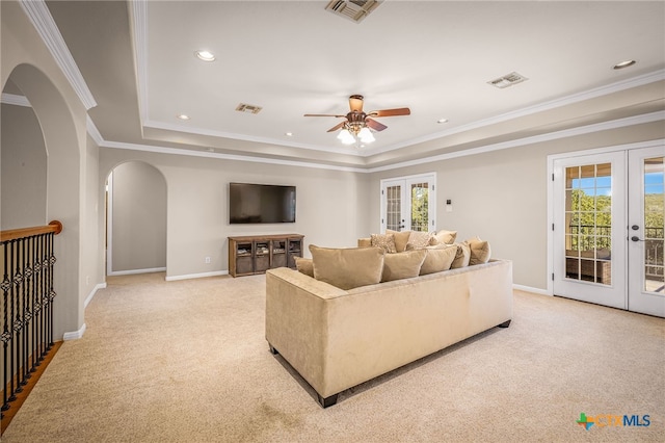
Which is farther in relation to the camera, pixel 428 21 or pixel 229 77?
pixel 229 77

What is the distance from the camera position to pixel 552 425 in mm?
1771

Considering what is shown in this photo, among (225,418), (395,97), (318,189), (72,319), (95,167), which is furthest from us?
(318,189)

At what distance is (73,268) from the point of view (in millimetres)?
2867

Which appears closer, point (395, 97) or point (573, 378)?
point (573, 378)

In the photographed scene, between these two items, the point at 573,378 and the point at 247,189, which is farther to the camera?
the point at 247,189

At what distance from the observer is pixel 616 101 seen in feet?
10.9

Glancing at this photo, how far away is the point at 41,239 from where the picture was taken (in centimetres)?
259

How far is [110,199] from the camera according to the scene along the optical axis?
590 cm

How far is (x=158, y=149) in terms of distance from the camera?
5.31 metres

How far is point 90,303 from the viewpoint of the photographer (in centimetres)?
405

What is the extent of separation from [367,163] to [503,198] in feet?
10.1

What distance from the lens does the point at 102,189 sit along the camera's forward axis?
4.93 metres

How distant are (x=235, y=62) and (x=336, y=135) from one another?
2780mm

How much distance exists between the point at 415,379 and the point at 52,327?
3.25m

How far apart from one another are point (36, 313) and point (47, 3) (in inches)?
90.1

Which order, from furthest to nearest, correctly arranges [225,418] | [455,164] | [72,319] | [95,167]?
1. [455,164]
2. [95,167]
3. [72,319]
4. [225,418]

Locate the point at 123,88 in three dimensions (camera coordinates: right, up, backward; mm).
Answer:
(-1983, 1255, -2879)

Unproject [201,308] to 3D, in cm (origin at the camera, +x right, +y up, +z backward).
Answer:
(-168, -111, -390)

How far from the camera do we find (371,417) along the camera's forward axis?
184cm

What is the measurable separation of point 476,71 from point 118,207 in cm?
649

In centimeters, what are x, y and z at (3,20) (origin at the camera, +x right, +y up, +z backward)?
(-170, 104, -157)

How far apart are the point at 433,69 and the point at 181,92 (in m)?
2.82
